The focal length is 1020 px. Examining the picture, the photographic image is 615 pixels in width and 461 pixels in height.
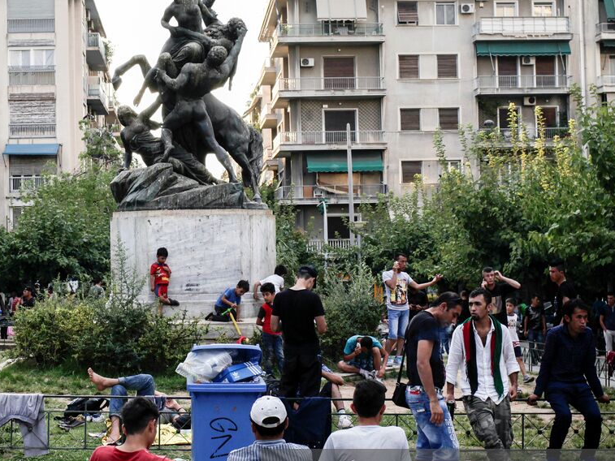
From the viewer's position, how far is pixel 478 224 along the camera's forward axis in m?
27.3

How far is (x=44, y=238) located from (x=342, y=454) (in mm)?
27437

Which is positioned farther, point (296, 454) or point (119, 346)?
point (119, 346)

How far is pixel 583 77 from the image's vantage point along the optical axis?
52.5m

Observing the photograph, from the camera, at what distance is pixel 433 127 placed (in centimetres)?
5246

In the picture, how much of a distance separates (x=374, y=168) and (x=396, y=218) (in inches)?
518

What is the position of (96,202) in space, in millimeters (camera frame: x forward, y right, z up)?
(38741, -8138, 1085)

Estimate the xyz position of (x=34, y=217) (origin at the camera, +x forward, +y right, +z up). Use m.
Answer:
(32.58, -8.89, 0.44)

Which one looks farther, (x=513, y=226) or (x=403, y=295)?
(x=513, y=226)

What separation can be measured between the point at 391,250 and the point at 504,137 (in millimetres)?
12399

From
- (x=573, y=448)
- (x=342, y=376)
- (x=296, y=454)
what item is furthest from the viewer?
(x=342, y=376)

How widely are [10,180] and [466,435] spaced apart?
142 feet

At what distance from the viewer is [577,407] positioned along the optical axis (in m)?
8.63

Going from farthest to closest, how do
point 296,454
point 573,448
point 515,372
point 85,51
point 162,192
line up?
point 85,51, point 162,192, point 573,448, point 515,372, point 296,454

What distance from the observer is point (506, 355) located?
8.46m

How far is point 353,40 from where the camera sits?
5150 cm

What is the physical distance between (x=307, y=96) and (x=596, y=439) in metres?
43.8

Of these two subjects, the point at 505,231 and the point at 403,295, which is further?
the point at 505,231

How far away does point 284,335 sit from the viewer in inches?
377

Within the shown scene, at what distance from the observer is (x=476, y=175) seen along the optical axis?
52.0m

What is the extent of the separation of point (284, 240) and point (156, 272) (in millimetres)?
13212

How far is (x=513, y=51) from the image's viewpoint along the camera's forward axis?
172ft

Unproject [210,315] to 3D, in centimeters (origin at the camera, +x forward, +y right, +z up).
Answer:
(1608, -154, -135)
